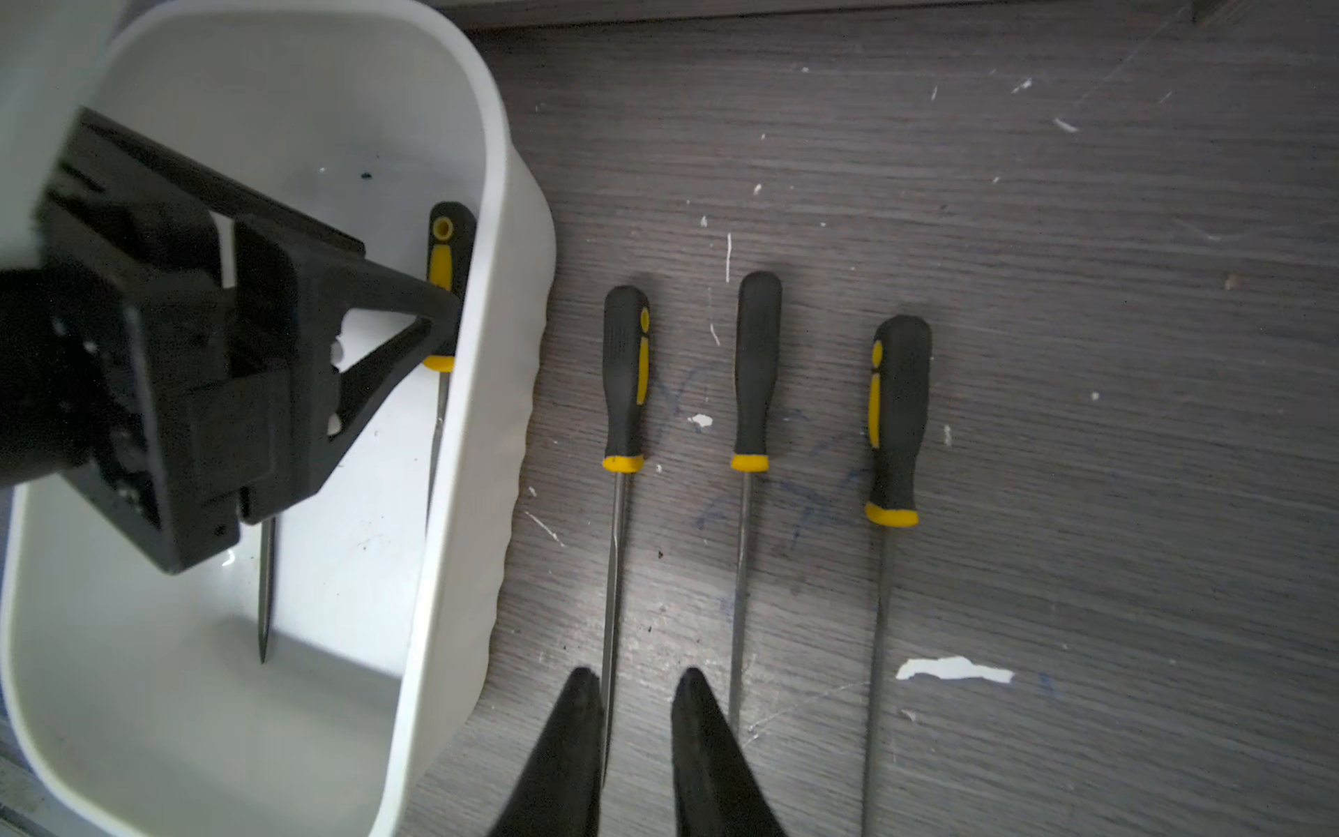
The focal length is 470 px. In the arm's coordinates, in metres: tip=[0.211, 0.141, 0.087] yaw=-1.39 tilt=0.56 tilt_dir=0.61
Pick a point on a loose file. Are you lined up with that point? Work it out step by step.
Loose file: pixel (625, 377)
Going straight down, the gripper lands at: (701, 583)
Offset right in the picture ≈ -0.023 m
Offset up in the picture ≈ 0.067 m
Picture right, in the arm's axes = (cos(yaw), sin(yaw)) = (cos(-1.39), sin(-1.39)) = (0.180, -0.984)
Picture up, in the arm's axes = (-sin(yaw), cos(yaw)) = (0.984, 0.180)
Move = offset right × picture right + offset up × picture up = -0.023 × (0.180, -0.984) + 0.067 × (0.984, 0.180) = (0.062, 0.035) m
Goal = tip + move = (0.211, 0.141) + (0.062, 0.035) = (0.273, 0.176) m
Distance to move = √(0.062² + 0.035²) = 0.071 m
Lined up (within 0.02 m)? 0.071 ≥ 0.02, so no
